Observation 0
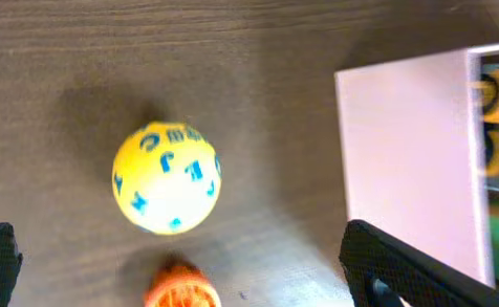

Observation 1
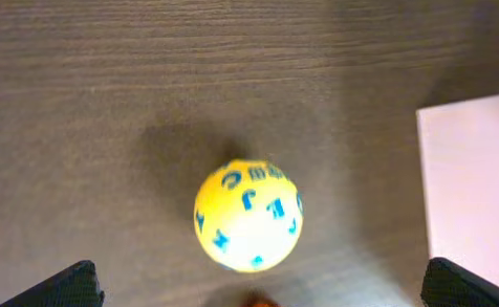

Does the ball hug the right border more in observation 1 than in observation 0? Yes
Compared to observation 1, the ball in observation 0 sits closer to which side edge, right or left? Left
